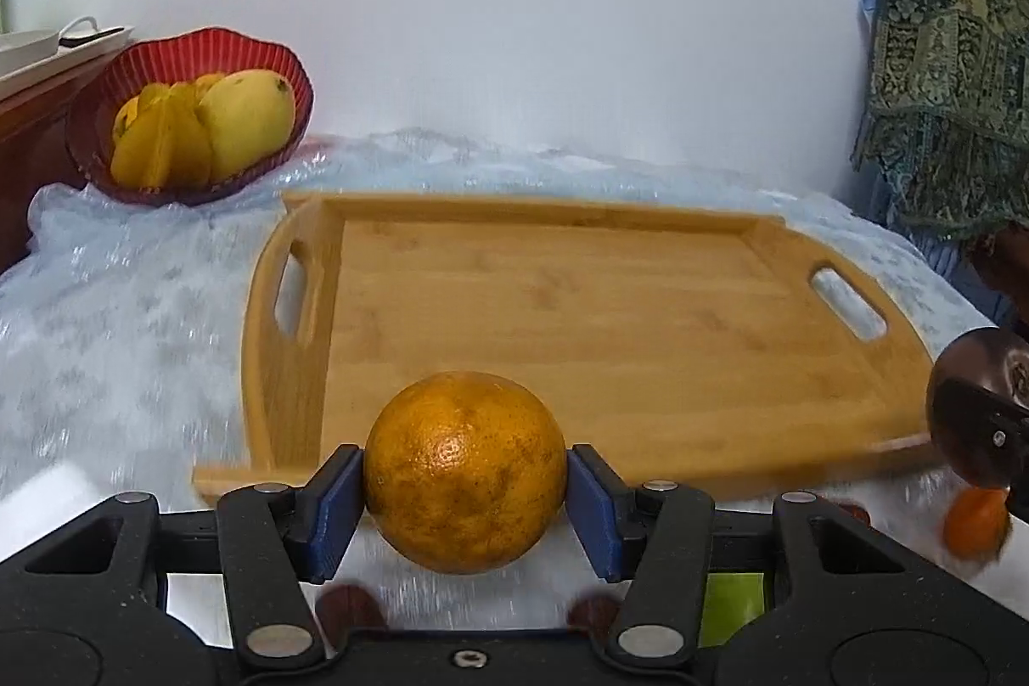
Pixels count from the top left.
Imagine sliding the bamboo tray at (682, 341) to where the big orange at (464, 457) is: how far left/right, up/down and forward/back does it go, by the camera's axes? Answer: 11.7 centimetres to the left; 1.1 centimetres down; 20.4 centimetres back
Destination is the red basket at (196, 54). Moving the big orange at (464, 457) there: closer to the camera or farther from the camera? Answer: farther
Going by the photo, to move the big orange at (464, 457) to where the red basket at (196, 54) is, would you go right or left? Answer: left
Considering the gripper fingers open to 10 centimetres, is the big orange at (464, 457) narrow enough to fit between them? Write 1 for yes and 0 for no. Answer: 1
Direction in the image for moving the red basket at (196, 54) to the bamboo tray at (682, 341)? Answer up or down. Answer: down
